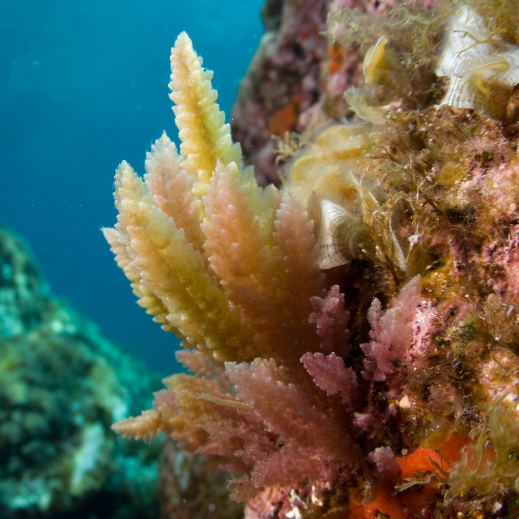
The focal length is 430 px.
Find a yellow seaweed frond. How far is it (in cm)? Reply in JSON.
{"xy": [177, 274], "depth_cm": 16.6}
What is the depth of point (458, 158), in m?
0.15
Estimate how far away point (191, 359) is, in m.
0.23
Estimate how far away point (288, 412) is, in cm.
15.0
